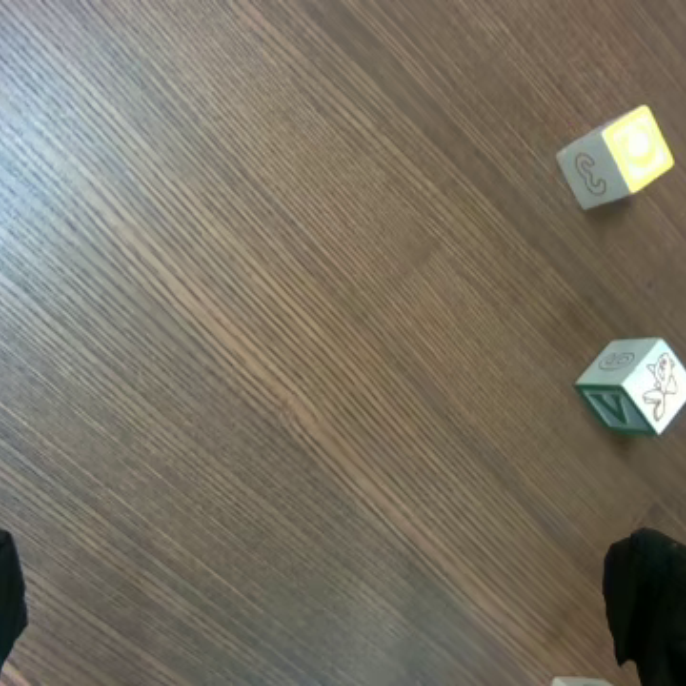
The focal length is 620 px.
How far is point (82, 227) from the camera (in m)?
0.22
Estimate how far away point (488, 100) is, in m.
0.28
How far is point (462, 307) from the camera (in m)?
0.27
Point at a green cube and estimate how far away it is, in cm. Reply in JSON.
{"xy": [635, 387], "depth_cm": 25.7}
